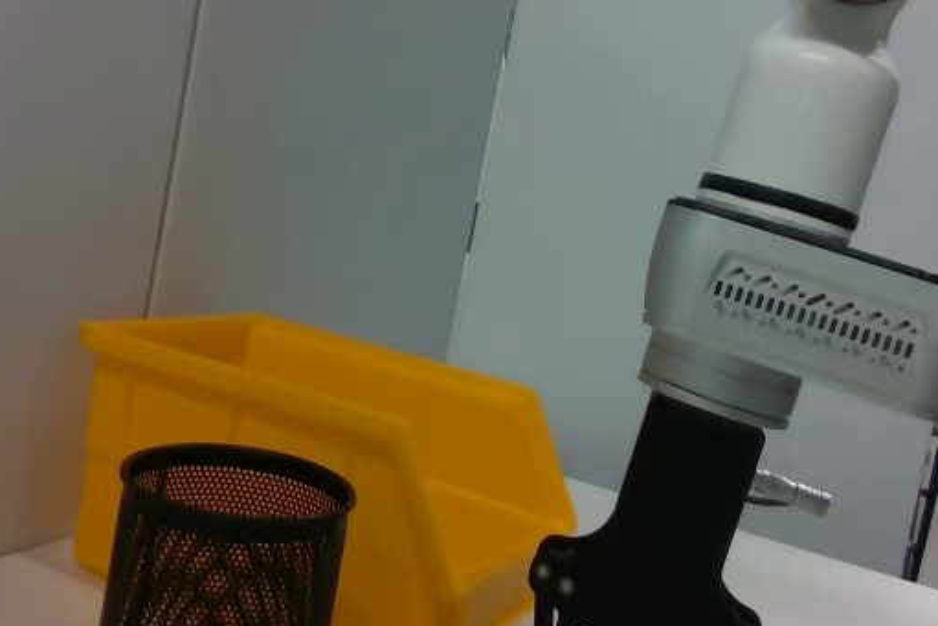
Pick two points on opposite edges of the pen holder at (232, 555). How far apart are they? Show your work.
True size: about 7.6 cm
Edge pixels: (113, 552), (336, 584)
Size in the image = sqrt((336 - 113)^2 + (584 - 552)^2) = 225 px
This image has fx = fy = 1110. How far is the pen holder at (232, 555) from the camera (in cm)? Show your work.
Depth = focal length * true size / size in the image = 1110 * 7.6 / 225 = 37.5 cm
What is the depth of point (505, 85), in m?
0.97
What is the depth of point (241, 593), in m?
0.36
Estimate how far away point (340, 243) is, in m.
0.79
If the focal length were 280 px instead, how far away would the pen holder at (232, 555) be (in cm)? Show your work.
Depth = focal length * true size / size in the image = 280 * 7.6 / 225 = 9.5 cm
